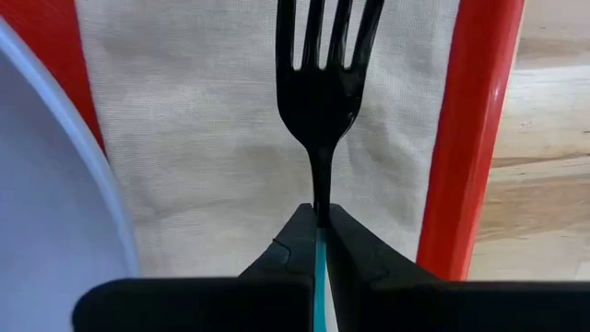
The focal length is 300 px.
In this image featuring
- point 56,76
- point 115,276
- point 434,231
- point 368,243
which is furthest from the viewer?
point 434,231

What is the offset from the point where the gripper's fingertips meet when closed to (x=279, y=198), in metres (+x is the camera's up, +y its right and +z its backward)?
(0.007, -0.017, -0.014)

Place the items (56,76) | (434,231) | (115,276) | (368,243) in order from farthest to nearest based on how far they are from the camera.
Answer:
(434,231) > (115,276) > (56,76) > (368,243)

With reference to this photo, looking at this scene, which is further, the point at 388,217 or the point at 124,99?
the point at 388,217

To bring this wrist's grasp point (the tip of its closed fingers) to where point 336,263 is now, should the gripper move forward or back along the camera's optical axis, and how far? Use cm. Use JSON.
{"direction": "back", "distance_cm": 2.8}

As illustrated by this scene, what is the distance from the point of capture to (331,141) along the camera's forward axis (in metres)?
0.096

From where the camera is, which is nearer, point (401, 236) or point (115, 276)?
point (115, 276)

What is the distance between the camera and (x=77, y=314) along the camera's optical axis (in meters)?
0.036

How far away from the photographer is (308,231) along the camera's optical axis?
80 millimetres

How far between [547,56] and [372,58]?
0.094 meters

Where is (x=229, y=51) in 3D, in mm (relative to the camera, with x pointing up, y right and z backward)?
(40, -23, -101)

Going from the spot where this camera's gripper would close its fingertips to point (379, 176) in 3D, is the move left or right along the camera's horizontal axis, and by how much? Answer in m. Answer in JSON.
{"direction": "right", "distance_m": 0.025}

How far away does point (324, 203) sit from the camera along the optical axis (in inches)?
3.93

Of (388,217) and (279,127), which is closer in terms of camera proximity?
(279,127)

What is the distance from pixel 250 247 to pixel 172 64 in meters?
0.077

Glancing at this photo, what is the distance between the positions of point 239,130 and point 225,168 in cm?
1.6

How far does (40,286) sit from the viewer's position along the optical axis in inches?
4.54

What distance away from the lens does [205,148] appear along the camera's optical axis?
110 mm

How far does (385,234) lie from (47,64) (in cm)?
14.4

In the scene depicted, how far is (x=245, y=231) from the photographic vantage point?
12.5 cm

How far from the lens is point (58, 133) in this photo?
9.7 cm

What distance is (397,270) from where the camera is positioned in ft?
0.203

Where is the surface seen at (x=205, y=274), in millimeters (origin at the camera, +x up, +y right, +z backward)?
(-45, -39, -126)

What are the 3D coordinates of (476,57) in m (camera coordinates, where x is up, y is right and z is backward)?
(0.042, 0.068, -0.113)

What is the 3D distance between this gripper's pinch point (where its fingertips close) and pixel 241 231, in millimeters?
37

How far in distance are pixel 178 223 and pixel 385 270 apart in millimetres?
85

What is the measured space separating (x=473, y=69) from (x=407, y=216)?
6.6 cm
